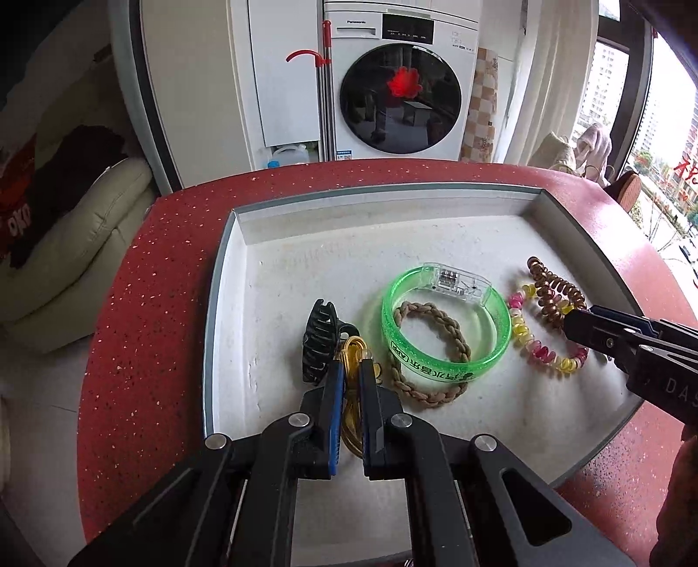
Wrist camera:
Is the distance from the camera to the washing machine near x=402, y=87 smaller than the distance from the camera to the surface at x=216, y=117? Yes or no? No.
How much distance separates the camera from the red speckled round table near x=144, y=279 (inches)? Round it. 7
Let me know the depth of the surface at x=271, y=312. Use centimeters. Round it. 16
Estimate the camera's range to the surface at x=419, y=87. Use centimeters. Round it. 78
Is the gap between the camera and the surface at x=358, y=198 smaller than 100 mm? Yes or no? No.
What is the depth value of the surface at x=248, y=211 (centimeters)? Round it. 18
